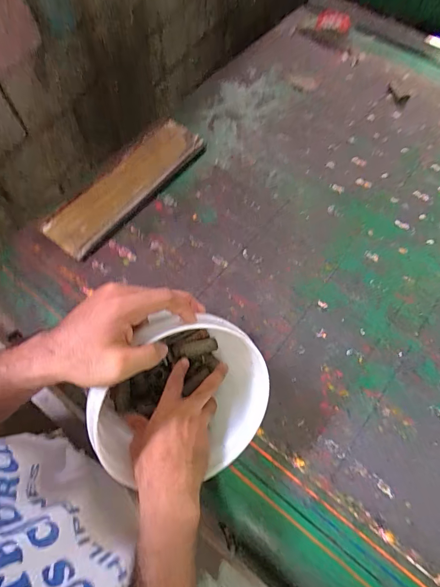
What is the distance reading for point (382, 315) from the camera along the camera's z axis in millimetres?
614

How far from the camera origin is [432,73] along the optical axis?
88.7 centimetres

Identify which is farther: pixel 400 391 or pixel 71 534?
pixel 400 391

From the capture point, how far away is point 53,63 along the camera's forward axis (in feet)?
3.142

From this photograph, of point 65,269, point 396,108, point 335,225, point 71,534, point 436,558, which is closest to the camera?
point 71,534

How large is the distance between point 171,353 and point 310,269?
0.326 m

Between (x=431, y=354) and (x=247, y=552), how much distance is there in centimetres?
43.2

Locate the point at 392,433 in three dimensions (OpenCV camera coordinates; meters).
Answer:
(0.274, 0.223, 0.534)

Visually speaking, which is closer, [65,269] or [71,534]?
[71,534]

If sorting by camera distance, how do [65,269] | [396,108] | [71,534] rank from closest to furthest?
[71,534] < [65,269] < [396,108]

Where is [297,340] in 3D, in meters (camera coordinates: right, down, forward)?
(0.137, 0.084, 0.593)

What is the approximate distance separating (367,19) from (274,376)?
3.454 feet

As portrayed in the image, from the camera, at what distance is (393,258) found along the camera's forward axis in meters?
0.663

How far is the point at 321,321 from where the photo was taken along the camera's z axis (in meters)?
0.606

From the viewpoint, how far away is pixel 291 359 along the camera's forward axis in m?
0.581

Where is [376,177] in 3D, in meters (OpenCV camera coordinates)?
(0.349, -0.257, 0.744)

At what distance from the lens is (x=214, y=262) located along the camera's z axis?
65.4cm

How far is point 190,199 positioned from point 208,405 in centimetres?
45.1

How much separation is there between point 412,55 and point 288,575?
121.6 centimetres

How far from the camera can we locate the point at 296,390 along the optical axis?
0.564 m

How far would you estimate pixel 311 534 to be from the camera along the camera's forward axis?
47.8cm

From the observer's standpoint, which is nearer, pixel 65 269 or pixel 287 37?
pixel 65 269

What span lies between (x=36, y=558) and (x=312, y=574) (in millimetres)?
383
